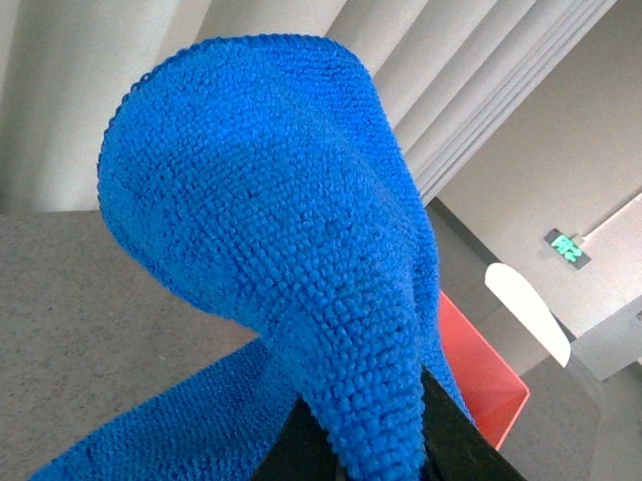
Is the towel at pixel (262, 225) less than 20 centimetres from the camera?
yes

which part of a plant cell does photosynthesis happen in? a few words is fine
the chloroplasts

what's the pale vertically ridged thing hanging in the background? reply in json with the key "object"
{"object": "curtain"}

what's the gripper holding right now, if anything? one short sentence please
it's holding a fuzzy blue cloth.

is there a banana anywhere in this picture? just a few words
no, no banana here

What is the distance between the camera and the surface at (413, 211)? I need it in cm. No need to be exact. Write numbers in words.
thirteen centimetres

